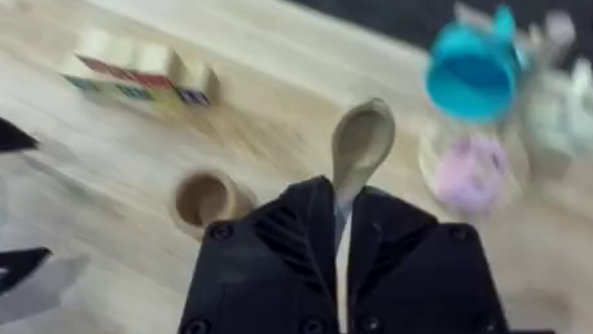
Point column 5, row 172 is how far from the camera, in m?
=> Somewhere near 0.504 m.
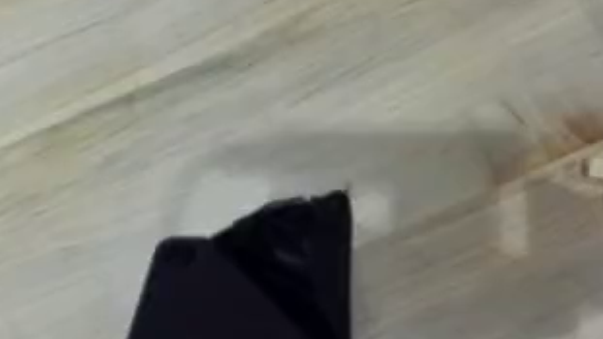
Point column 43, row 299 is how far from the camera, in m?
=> Somewhere near 0.427 m.
